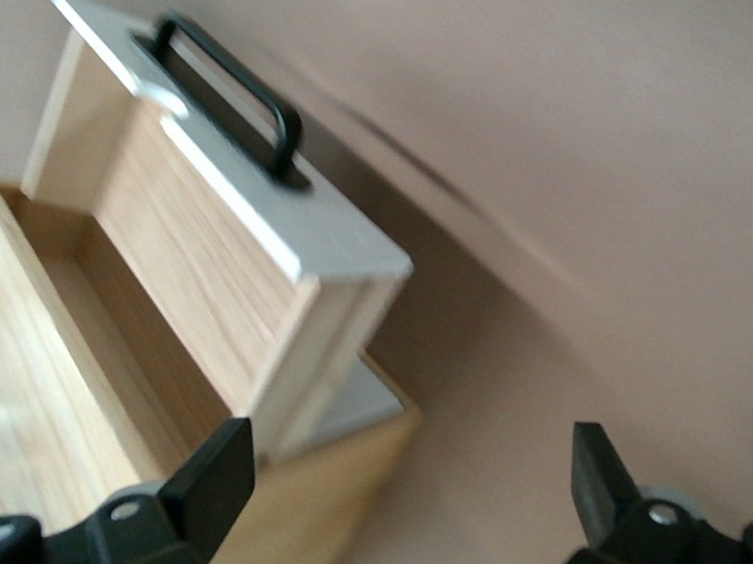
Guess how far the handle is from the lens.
Measured from the camera, the handle is 315 millimeters away.
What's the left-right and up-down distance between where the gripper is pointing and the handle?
In its own frame, the gripper should go toward the handle by 90 millimeters to the left and 86 millimeters up.
